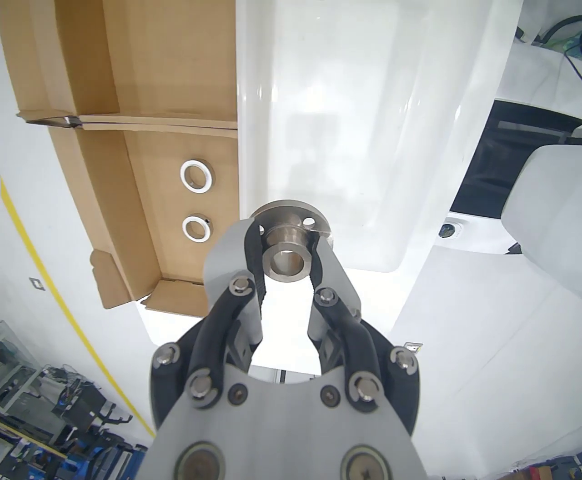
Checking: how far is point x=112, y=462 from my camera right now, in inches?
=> 113.5 in
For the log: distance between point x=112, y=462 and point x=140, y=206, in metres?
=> 4.806 m
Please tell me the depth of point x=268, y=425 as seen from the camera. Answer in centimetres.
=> 5.3 cm
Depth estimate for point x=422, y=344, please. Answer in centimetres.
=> 143.7 cm
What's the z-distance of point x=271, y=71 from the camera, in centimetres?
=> 25.3 cm
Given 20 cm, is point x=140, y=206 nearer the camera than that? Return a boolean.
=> false
